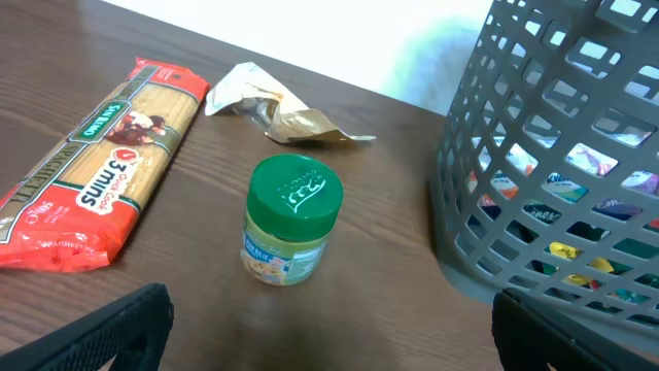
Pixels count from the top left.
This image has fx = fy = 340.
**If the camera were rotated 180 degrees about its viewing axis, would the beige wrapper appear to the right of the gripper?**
yes

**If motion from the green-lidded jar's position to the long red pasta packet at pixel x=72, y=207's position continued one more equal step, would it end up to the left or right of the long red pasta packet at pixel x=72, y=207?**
left

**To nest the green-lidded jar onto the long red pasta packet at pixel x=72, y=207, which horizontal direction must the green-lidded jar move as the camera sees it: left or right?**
left

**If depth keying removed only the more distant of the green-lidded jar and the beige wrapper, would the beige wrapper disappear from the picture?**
yes

